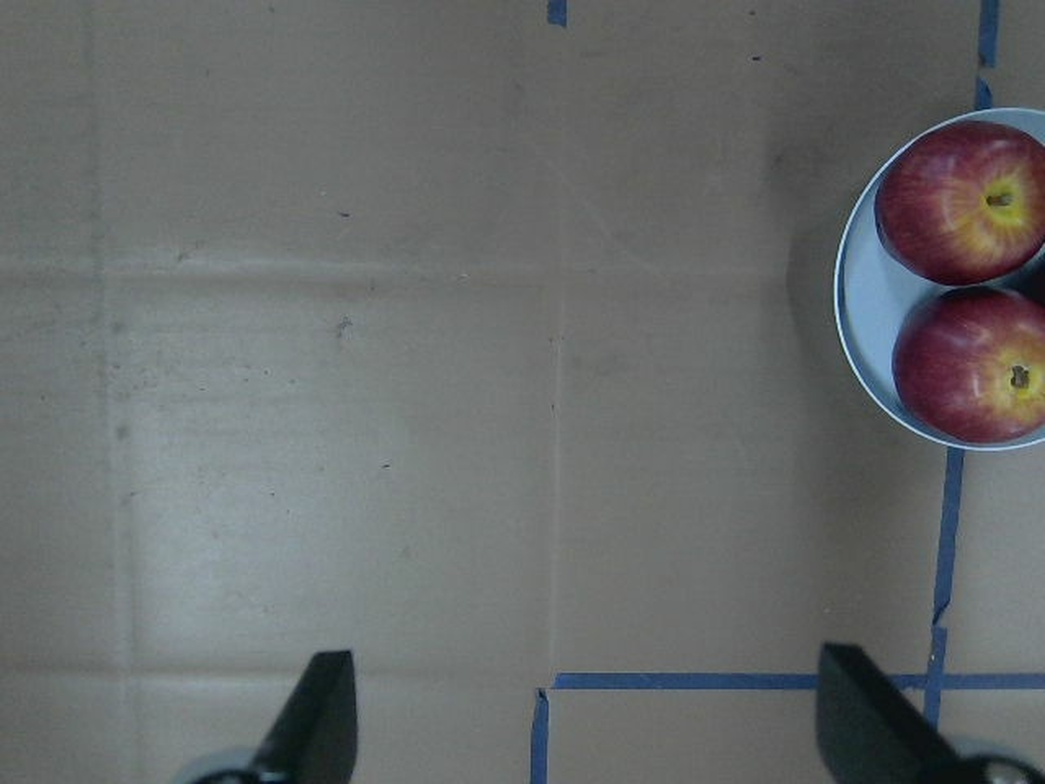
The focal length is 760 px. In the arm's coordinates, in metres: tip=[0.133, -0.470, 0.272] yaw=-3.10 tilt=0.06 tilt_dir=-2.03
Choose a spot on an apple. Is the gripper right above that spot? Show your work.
Apple: at (959, 200)
Spot straight below the gripper: (538, 470)
Error right in the picture ≈ 0.197 m
Error up in the picture ≈ 0.133 m
Picture right, in the arm's axes = (cos(yaw), sin(yaw)) = (cos(-3.10), sin(-3.10)) = (-0.999, -0.042)
Picture up, in the arm's axes = (-sin(yaw), cos(yaw)) = (0.042, -0.999)
Move = error right × picture right + error up × picture up = 0.197 × (-0.999, -0.042) + 0.133 × (0.042, -0.999) = (-0.191, -0.141) m
Target = tip + move = (0.133, -0.470) + (-0.191, -0.141) = (-0.058, -0.611) m
Length of the move = √((-0.191)² + (-0.141)²) = 0.237 m
Lined up (within 0.02 m)? 0.237 ≥ 0.02, so no
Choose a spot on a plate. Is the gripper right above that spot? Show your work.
Plate: at (876, 289)
Spot straight below the gripper: (538, 470)
Error right in the picture ≈ 0.188 m
Error up in the picture ≈ 0.096 m
Picture right, in the arm's axes = (cos(yaw), sin(yaw)) = (cos(-3.10), sin(-3.10)) = (-0.999, -0.042)
Picture up, in the arm's axes = (-sin(yaw), cos(yaw)) = (0.042, -0.999)
Move = error right × picture right + error up × picture up = 0.188 × (-0.999, -0.042) + 0.096 × (0.042, -0.999) = (-0.184, -0.104) m
Target = tip + move = (0.133, -0.470) + (-0.184, -0.104) = (-0.051, -0.574) m
Length of the move = √((-0.184)² + (-0.104)²) = 0.211 m
Lined up (within 0.02 m)? 0.211 ≥ 0.02, so no
